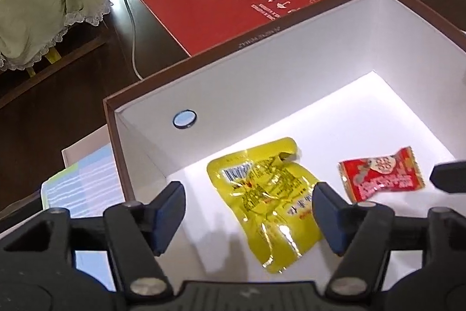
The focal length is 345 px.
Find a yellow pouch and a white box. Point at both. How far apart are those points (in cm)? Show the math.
Yellow pouch: at (269, 204), depth ≈ 26.5 cm
White box: at (301, 69), depth ≈ 28.9 cm
Gap across the image ≈ 11.2 cm
Depth gap = 28.9 − 26.5 = 2.4 cm
Straight-line distance = √(gap across the image² + depth gap²) = √(11.2² + 2.4²) = 11.5 cm
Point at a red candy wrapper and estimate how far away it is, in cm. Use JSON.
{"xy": [382, 174], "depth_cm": 26.2}
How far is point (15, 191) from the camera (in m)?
1.25
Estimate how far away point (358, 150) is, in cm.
29.5
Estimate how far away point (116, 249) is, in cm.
7.1
